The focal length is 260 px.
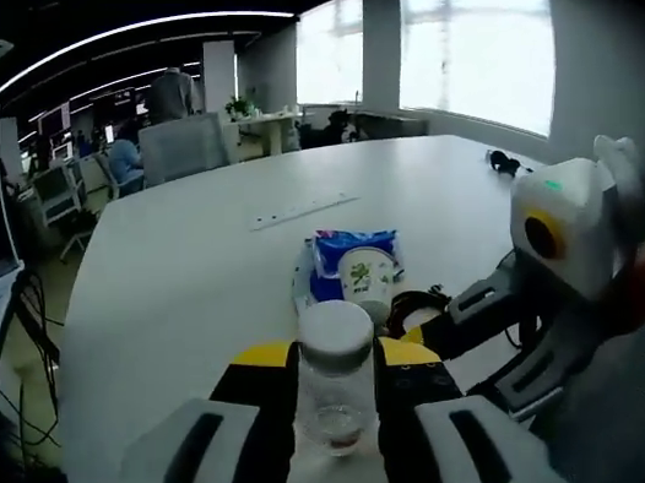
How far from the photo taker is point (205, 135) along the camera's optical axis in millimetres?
1141

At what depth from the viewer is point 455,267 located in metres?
0.40

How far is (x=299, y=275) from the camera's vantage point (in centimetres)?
38.6

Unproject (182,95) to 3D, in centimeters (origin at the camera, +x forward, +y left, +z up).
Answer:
(193.8, 136.3, 139.1)

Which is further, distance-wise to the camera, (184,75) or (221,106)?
(221,106)

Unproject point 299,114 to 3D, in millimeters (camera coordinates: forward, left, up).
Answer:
(2994, 292, 1596)

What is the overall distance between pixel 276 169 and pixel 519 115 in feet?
7.16

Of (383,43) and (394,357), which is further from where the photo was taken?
(383,43)

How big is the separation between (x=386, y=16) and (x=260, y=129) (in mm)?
2779

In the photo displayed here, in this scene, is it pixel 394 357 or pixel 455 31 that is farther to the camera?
pixel 455 31

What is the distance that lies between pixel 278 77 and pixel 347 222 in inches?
194.17

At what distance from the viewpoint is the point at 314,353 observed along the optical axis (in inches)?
4.18

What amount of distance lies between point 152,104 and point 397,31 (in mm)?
2733

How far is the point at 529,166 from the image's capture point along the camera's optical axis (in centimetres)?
109.1

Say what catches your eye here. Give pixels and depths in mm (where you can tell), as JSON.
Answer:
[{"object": "blue packet", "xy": [331, 255], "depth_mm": 387}, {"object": "clear plastic bottle", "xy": [334, 389]}, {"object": "white power strip", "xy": [301, 211], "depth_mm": 601}, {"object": "black cable coil", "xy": [412, 304]}, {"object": "white counter", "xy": [180, 286], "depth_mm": 383}, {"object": "paper cup", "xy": [368, 278], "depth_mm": 294}]

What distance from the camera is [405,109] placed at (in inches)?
99.79

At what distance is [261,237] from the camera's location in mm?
509

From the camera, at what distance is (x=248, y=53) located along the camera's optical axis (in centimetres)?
482.9
